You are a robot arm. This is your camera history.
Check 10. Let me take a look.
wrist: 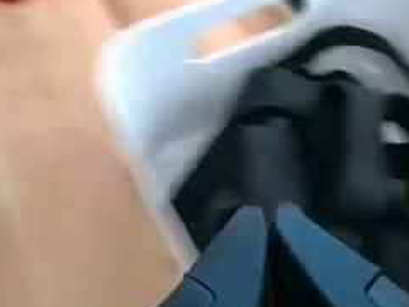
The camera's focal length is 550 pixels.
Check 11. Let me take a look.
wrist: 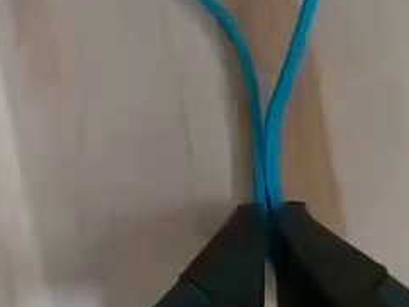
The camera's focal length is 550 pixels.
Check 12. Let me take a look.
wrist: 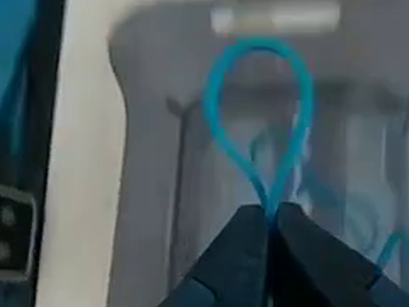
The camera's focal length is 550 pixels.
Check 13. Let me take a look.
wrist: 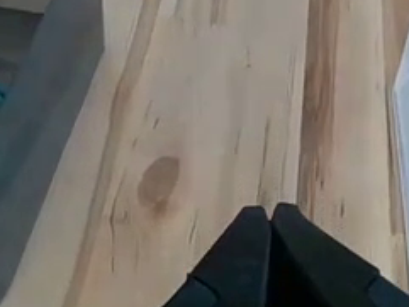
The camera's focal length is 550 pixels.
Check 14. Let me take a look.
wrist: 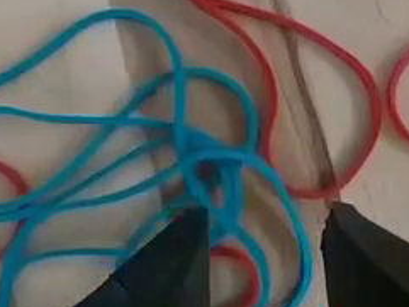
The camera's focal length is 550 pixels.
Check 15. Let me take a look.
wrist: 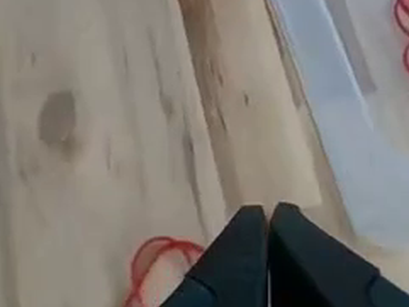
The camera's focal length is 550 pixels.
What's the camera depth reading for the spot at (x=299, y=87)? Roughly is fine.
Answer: 27 centimeters
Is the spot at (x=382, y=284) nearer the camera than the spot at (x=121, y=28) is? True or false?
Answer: true
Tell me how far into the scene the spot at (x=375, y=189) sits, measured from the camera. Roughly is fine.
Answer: 25 centimeters
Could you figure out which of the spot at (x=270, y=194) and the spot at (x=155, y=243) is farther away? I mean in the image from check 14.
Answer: the spot at (x=270, y=194)
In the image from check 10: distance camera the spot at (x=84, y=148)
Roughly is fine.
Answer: 26 centimeters
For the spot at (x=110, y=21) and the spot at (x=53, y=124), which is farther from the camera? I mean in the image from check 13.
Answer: the spot at (x=110, y=21)
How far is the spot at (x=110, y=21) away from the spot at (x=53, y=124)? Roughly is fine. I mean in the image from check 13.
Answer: 10 centimeters
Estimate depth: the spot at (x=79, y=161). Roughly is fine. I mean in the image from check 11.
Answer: 11 centimeters
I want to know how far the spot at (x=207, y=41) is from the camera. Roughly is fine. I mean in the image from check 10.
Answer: 30 centimeters
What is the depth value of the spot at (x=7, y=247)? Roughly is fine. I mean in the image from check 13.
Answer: 23 centimeters
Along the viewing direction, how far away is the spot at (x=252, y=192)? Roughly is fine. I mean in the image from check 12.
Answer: 28 centimeters
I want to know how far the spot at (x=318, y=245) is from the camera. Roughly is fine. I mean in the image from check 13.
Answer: 8 centimeters
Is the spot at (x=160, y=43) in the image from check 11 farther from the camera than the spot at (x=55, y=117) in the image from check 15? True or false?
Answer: false
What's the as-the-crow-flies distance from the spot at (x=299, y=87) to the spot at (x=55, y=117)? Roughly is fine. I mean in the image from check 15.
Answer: 12 centimeters
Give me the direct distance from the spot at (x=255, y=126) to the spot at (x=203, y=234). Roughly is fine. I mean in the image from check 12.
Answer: 6 centimeters
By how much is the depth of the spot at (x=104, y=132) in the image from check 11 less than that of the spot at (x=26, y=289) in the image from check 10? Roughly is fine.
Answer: 12 centimeters
